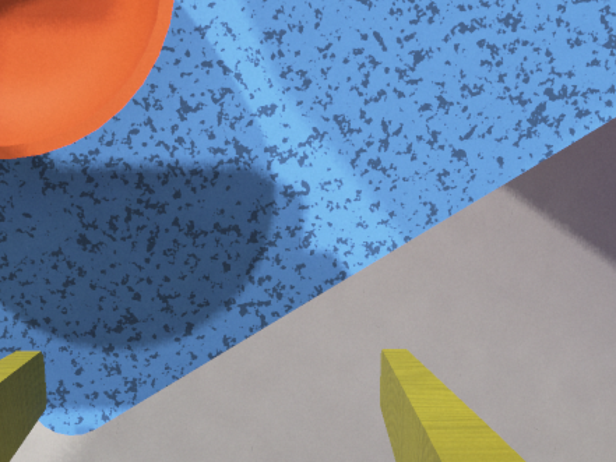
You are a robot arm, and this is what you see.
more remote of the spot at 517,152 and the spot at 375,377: spot at 375,377
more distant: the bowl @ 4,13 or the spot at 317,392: spot at 317,392
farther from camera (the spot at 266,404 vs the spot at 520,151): spot at 266,404
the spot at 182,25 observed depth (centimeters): 15.3
